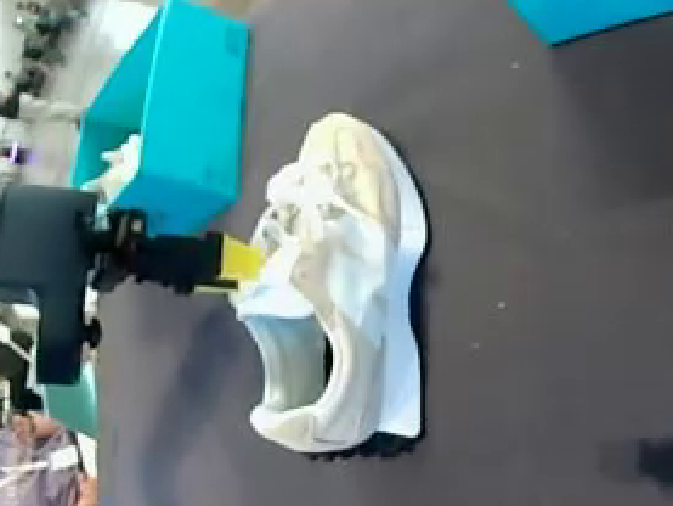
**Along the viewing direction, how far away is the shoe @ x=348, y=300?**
approximately 13.8 in

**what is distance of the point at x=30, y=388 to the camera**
approximately 145.2 in

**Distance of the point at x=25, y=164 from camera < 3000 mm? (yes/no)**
no

